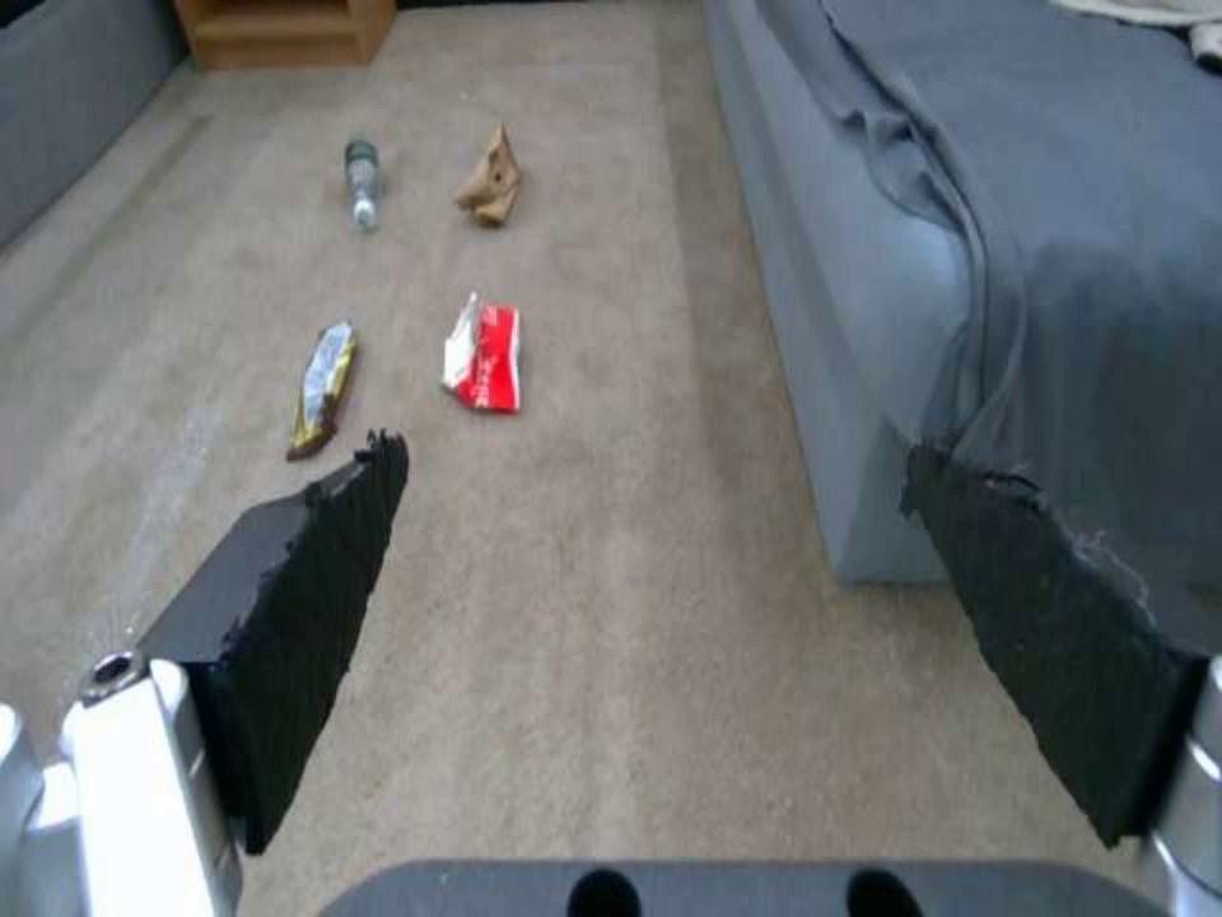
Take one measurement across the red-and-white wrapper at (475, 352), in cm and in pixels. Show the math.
Actual size ≈ 9.8 cm
Endpoints: (444, 352), (518, 352)
Size in pixels = 518 - 444 = 74 px
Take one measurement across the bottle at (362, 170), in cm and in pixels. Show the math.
Actual size ≈ 15.0 cm
Endpoints: (362, 138), (362, 229)
Size in pixels = 229 - 138 = 91 px
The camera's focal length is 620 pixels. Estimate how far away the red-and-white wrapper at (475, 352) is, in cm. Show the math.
Depth = focal length * actual size / size in pixels = 620 * 9.8 / 74 = 82.1 cm
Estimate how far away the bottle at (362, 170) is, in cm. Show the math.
Depth = focal length * actual size / size in pixels = 620 * 15.0 / 91 = 102.2 cm
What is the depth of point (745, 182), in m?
1.032
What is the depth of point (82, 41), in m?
1.199
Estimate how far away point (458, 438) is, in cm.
76.4
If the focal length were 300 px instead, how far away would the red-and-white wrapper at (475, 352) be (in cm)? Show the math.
Depth = focal length * actual size / size in pixels = 300 * 9.8 / 74 = 39.7 cm
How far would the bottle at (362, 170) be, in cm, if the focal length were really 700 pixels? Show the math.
Depth = focal length * actual size / size in pixels = 700 * 15.0 / 91 = 115.4 cm
